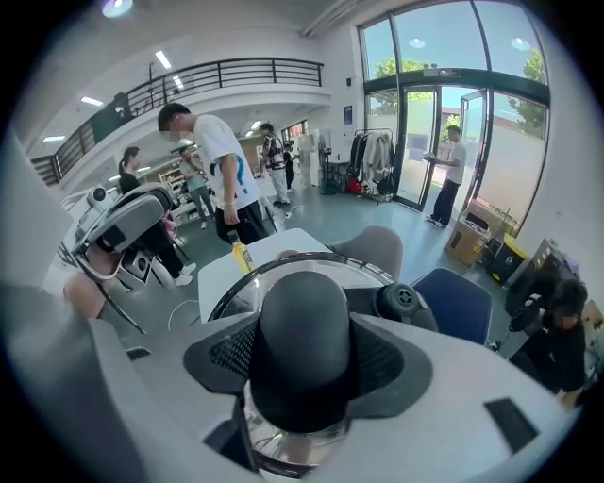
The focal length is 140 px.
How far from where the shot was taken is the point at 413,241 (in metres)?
2.07

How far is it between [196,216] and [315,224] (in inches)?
151.96

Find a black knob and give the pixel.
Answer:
(305, 324)

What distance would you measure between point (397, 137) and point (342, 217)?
2.46 meters

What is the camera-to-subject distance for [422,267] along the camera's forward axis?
1618 millimetres

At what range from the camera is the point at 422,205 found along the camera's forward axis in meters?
2.73

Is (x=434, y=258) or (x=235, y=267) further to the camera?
(x=434, y=258)

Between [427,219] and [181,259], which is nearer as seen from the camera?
[181,259]

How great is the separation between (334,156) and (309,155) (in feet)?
3.25

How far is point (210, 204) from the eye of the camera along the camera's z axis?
3.15 metres

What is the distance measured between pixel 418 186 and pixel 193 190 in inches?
202.41

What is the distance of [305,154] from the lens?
191.41 inches

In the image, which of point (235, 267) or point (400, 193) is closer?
point (235, 267)

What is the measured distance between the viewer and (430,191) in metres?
2.47

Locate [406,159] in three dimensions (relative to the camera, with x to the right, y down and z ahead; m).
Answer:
(2.448, -2.003, 2.670)

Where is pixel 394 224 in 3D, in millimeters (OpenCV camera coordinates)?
(1767, -368, 2499)

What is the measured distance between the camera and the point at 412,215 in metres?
2.75

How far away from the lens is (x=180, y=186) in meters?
3.30
